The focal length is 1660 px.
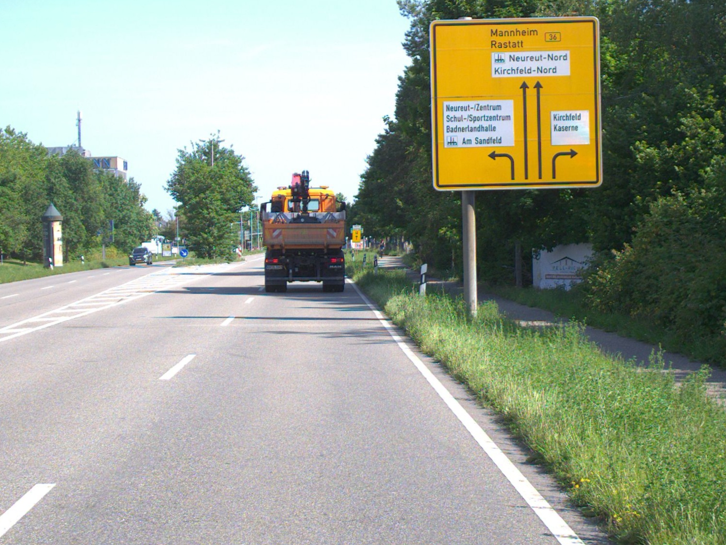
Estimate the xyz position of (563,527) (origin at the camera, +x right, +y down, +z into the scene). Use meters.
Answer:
(1.06, 1.34, 8.84)

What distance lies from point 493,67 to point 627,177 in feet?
17.2

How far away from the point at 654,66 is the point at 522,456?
3363 cm

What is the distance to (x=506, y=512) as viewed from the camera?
9.32 m

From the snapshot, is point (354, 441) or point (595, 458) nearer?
point (595, 458)

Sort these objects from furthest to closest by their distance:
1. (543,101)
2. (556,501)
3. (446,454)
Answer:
(543,101) > (446,454) > (556,501)

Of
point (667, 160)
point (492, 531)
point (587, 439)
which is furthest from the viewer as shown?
point (667, 160)

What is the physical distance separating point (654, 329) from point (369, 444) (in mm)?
16187

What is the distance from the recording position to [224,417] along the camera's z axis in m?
14.3

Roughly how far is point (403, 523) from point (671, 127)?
27037 mm

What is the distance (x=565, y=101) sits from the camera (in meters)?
31.7

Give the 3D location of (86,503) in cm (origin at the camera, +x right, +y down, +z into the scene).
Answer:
(-157, 131, 943)

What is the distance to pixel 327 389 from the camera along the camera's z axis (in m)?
16.9

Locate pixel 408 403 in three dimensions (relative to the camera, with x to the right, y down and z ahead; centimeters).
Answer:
(42, 121, 1547)

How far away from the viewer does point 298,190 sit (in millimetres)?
55261

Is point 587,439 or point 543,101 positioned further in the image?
point 543,101

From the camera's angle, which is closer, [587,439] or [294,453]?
[587,439]

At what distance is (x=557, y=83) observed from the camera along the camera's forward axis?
31.7m

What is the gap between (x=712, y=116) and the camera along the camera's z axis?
111ft

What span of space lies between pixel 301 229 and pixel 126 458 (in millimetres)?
38205

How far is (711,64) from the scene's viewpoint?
41.8m

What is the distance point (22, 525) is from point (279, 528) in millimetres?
1364

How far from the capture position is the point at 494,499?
386 inches
